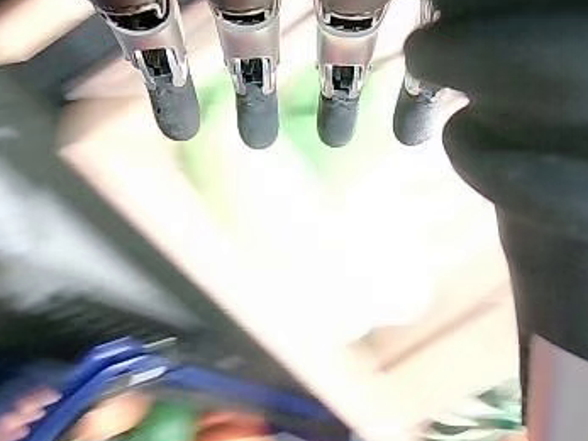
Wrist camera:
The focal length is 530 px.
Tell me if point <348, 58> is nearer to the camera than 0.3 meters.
Yes.
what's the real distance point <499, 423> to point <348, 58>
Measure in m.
0.599 meters.
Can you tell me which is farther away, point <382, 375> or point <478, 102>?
Point <382, 375>.
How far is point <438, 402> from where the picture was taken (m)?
0.554 meters.
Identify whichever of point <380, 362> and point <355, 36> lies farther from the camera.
Point <380, 362>.
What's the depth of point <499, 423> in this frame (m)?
0.620 meters.
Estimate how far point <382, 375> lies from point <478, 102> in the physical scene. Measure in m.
0.577 meters.
